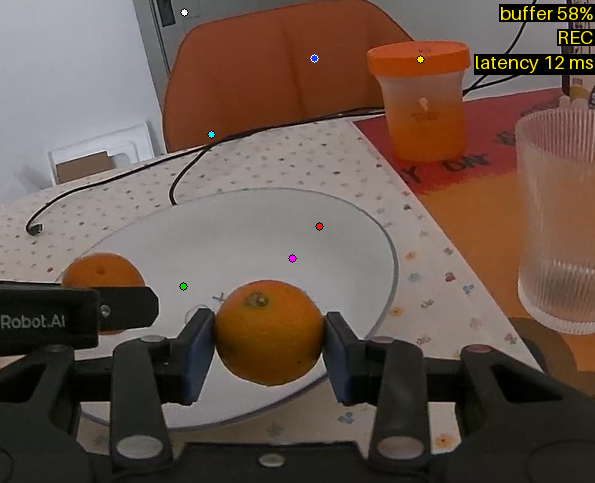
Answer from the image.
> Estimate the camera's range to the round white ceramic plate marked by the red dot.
11.1 inches
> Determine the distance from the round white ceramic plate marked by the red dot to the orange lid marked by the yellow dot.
7.3 inches
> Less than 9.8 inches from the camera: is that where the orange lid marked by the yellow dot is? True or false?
False
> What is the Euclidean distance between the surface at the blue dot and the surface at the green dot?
23.1 inches
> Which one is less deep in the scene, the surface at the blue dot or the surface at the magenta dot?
The surface at the magenta dot
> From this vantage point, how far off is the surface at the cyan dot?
27.4 inches
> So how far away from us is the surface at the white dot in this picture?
58.0 inches
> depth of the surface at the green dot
11.1 inches
